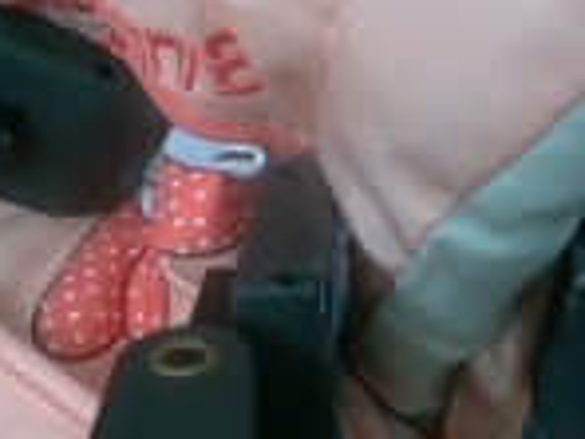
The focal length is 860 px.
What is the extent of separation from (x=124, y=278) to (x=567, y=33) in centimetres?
5.9

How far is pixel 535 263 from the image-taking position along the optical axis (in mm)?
82

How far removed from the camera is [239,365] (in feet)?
0.222

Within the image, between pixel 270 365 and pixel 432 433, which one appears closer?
pixel 270 365

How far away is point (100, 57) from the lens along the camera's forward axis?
9.1cm

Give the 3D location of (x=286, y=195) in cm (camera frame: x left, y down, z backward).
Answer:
(0.0, -0.3, -9.2)

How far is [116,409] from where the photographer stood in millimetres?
63

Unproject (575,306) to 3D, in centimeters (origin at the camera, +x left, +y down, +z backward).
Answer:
(-2.7, 0.8, -8.1)

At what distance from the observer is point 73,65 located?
0.288 ft

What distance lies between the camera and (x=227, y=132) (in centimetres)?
9.8

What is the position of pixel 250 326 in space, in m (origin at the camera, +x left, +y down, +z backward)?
(0.003, 0.009, -0.074)

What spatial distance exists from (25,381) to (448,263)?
48 mm

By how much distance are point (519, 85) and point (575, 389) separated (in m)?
0.031

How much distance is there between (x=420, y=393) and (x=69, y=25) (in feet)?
0.180

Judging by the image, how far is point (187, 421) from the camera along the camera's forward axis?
6.2 centimetres

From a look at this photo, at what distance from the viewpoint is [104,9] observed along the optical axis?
9.1 cm

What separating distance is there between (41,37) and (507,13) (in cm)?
4.8

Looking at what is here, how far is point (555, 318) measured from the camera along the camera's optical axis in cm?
8.7
